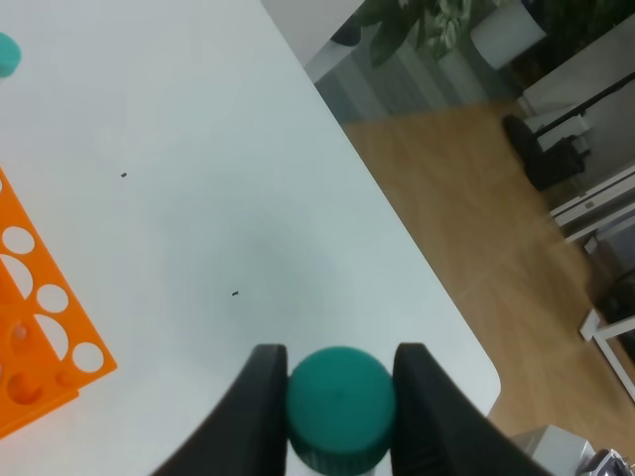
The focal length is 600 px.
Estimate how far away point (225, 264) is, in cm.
44.7
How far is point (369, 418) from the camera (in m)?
0.11
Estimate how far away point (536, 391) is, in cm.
242.7
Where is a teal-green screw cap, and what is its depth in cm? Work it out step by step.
Pixel: (340, 391)
Edge pixels: (287, 411), (395, 411)
Apparent span = 395 - 287 = 108 px
Real span ≈ 1.9 cm
Distance = focal length * real span / apparent span = 600 * 1.9 / 108 = 10.6 cm
